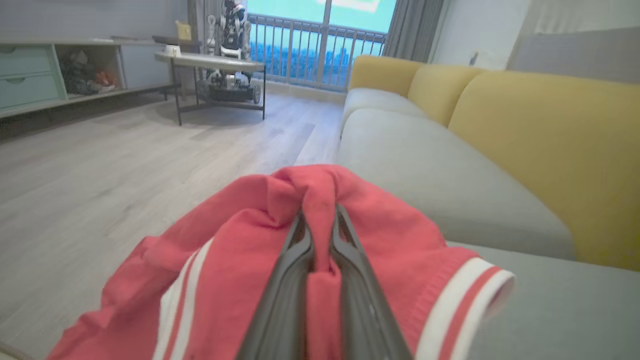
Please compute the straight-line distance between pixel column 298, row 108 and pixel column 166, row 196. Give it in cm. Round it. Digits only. 201
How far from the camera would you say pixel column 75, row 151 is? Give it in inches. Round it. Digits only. 49
